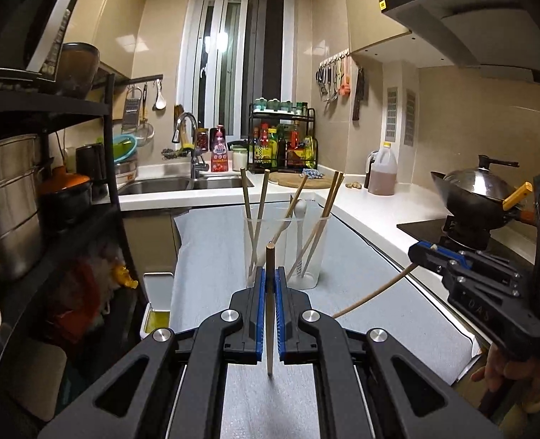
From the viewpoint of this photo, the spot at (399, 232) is 54.4 cm away.
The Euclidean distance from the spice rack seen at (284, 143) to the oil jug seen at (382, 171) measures 62.1 cm.
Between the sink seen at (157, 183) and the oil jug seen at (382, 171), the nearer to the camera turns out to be the oil jug.
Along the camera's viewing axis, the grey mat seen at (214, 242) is 57.0 cm out.
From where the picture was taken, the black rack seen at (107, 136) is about 57.6 cm away.
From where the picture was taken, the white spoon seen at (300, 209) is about 34.3 cm away.
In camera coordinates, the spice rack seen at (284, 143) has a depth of 126.9 cm.
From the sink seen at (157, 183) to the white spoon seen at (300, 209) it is 105.8 cm.
